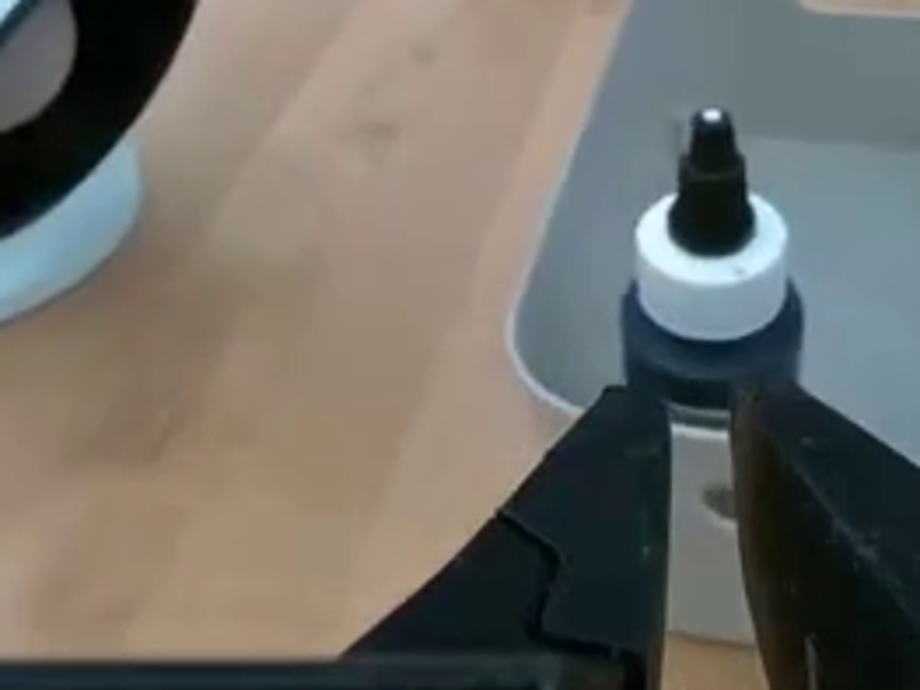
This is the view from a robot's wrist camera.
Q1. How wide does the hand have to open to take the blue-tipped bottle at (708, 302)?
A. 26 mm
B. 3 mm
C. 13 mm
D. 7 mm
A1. A. 26 mm

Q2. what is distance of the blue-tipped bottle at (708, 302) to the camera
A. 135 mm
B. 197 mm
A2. B. 197 mm

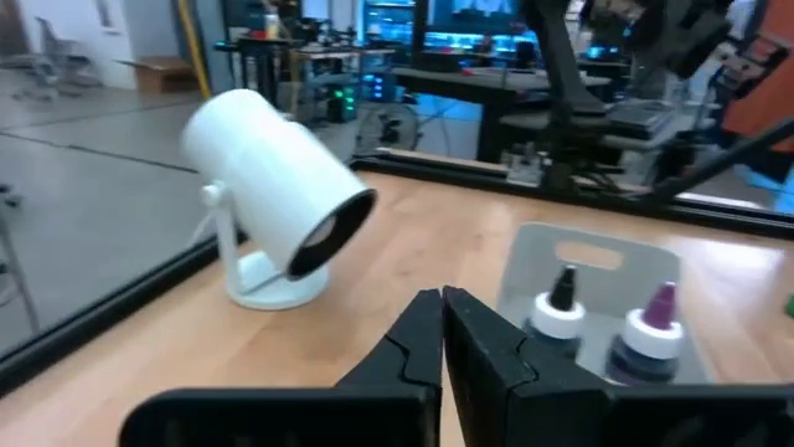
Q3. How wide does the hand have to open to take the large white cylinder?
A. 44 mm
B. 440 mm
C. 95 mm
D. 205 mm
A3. C. 95 mm

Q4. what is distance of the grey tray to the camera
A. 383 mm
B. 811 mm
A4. A. 383 mm

